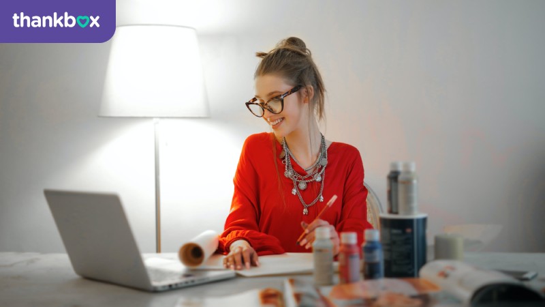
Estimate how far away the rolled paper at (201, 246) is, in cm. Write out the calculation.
Edge pixels: (179, 258), (219, 234)
Real size ≈ 10.6 cm
Size in pixels = sqrt((219 - 179)^2 + (258 - 234)^2) = 47 px
Focal length ≈ 650 px
Depth = focal length * real size / size in pixels = 650 * 10.6 / 47 = 146.6 cm
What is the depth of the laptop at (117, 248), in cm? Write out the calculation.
Edge pixels: (58, 233), (234, 271)
Real size ≈ 37.0 cm
Size in pixels = sqrt((234 - 58)^2 + (271 - 233)^2) = 180 px
Depth = focal length * real size / size in pixels = 650 * 37.0 / 180 = 133.6 cm
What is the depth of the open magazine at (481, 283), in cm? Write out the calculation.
Edge pixels: (422, 267), (542, 299)
Real size ≈ 20.1 cm
Size in pixels = sqrt((542 - 422)^2 + (299 - 267)^2) = 124 px
Depth = focal length * real size / size in pixels = 650 * 20.1 / 124 = 105.4 cm
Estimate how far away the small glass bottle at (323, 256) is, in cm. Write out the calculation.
Edge pixels: (322, 226), (324, 285)
Real size ≈ 11.6 cm
Size in pixels = sqrt((324 - 322)^2 + (285 - 226)^2) = 59 px
Depth = focal length * real size / size in pixels = 650 * 11.6 / 59 = 127.8 cm
